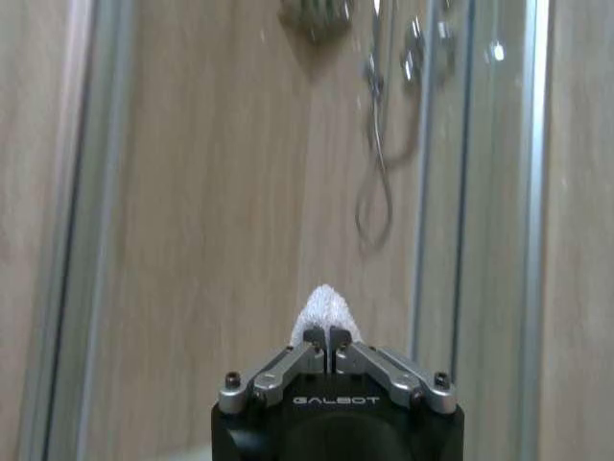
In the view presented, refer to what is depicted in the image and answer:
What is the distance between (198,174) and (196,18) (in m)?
0.381

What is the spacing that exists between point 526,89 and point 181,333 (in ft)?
3.523

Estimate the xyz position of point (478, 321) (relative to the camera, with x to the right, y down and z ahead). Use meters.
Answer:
(0.442, 0.168, 0.815)

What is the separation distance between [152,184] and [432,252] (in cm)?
84.5

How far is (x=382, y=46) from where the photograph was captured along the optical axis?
3.511 ft

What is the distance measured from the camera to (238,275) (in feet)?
3.633

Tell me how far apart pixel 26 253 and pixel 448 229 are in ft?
3.598

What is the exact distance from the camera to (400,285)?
96.3 centimetres

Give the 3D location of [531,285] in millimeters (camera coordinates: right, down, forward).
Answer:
(510, 86, 715)

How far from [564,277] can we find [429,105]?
1.678 feet

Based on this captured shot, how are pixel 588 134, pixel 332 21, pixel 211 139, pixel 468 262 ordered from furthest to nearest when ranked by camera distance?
pixel 332 21, pixel 211 139, pixel 468 262, pixel 588 134

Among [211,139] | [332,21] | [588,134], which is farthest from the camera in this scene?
[332,21]

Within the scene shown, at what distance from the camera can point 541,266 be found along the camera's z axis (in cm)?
71.0

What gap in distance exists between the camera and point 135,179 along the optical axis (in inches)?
34.63

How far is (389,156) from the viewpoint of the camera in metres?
1.037

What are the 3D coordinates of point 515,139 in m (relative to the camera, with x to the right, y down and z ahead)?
(0.513, -0.179, 0.774)

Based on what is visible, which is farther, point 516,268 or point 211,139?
point 211,139

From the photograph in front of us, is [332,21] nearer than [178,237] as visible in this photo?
No

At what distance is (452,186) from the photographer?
91.4 centimetres

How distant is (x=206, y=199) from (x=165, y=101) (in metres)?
0.251

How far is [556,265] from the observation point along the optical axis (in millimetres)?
698

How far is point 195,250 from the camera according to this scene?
1.002 m

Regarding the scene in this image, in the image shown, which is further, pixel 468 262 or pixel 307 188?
pixel 307 188
